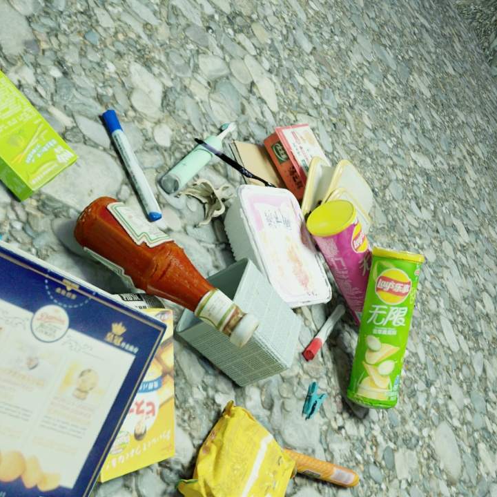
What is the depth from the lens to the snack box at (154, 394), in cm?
56.5
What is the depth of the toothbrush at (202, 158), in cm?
87.4
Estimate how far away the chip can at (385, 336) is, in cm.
87.7
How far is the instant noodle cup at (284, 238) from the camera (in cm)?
85.3
